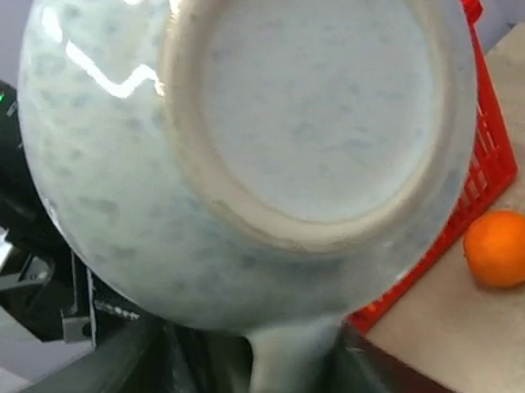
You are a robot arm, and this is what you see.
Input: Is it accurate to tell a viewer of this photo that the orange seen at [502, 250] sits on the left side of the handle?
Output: no
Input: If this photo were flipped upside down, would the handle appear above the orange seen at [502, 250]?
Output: yes
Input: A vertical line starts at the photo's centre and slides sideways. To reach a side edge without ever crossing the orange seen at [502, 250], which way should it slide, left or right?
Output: left
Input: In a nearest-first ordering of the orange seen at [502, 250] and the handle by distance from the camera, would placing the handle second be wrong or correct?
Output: wrong
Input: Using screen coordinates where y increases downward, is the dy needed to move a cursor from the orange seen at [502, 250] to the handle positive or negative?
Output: positive
